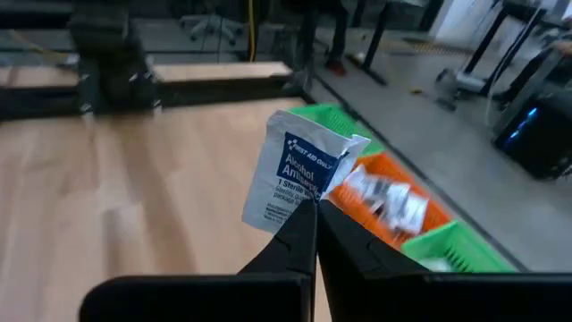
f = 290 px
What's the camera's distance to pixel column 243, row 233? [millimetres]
Measured from the camera, pixel column 243, row 233 is 373 millimetres away.
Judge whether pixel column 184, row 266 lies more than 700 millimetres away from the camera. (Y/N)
N
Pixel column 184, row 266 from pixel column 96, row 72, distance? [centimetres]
The straight-line distance between pixel column 184, row 266 and pixel column 96, row 72 is 36.1 centimetres.
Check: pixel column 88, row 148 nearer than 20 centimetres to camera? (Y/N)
N
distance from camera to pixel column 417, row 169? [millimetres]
Seen from the camera, pixel column 417, row 169 lies at a depth of 2038 millimetres.
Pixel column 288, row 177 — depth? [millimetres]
Looking through the camera, pixel column 288, row 177 is about 114 millimetres away.
